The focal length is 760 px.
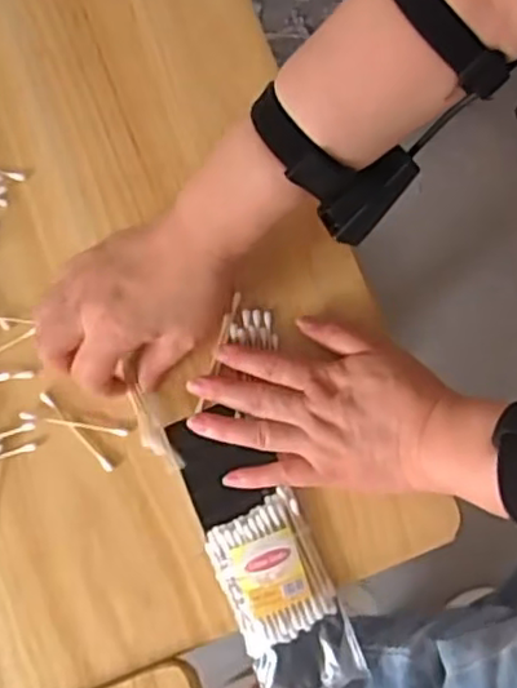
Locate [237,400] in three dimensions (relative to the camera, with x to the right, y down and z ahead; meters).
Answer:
(-0.011, 0.034, 0.498)

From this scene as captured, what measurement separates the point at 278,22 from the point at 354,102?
81.3cm

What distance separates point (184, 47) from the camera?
0.56 metres

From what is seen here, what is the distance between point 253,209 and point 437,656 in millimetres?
277

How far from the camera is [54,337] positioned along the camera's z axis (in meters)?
0.49

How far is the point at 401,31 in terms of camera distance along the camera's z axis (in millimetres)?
376

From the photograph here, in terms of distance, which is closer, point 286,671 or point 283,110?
point 283,110

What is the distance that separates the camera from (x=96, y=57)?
1.886ft

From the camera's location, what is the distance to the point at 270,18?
1127mm

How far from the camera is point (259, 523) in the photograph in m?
0.49

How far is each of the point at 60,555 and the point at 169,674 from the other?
0.331 feet

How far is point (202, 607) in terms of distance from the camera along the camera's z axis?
0.50 metres

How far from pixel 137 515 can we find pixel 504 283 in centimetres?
63.6

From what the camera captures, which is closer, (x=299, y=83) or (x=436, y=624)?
(x=299, y=83)

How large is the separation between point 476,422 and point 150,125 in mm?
316

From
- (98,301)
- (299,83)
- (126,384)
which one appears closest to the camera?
(299,83)

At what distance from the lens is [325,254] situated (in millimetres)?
516

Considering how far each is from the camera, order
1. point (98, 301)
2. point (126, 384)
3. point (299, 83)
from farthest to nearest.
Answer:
point (126, 384)
point (98, 301)
point (299, 83)

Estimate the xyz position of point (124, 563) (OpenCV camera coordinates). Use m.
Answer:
(-0.080, 0.135, 0.518)

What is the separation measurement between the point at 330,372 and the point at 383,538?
110mm

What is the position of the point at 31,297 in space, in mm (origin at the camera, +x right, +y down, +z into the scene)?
(-152, -35, 552)

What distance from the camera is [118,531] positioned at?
521 mm
